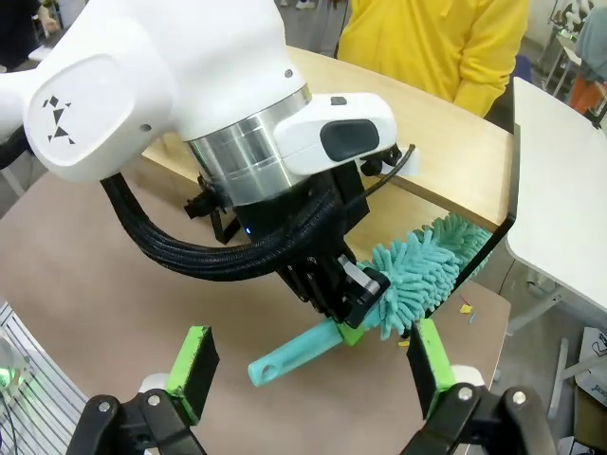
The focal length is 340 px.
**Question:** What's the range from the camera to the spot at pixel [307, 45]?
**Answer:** Roughly 113.0 in from the viewpoint.

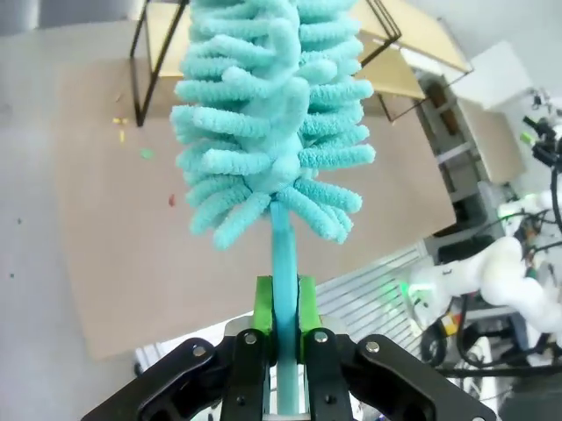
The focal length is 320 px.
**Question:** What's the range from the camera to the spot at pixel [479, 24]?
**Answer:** Roughly 88.4 in from the viewpoint.

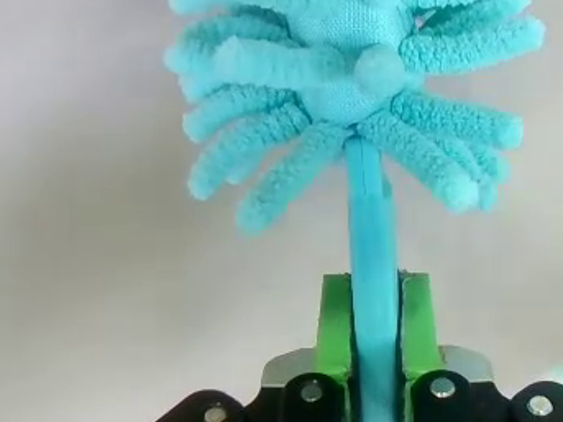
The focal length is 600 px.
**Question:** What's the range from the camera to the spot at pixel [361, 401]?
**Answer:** Roughly 4.9 in from the viewpoint.

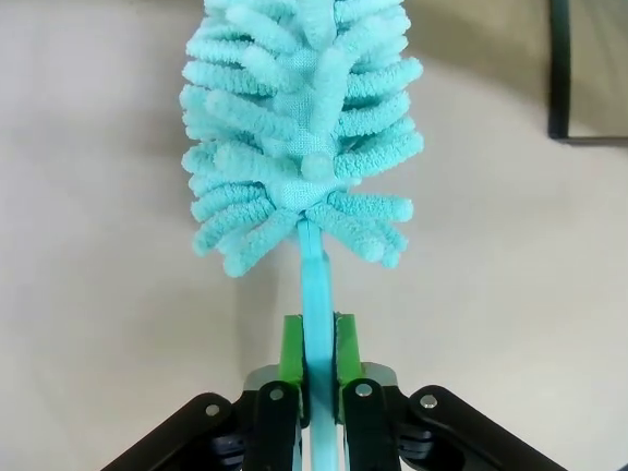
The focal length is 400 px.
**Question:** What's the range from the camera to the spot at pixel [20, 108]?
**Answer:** Roughly 5.8 in from the viewpoint.

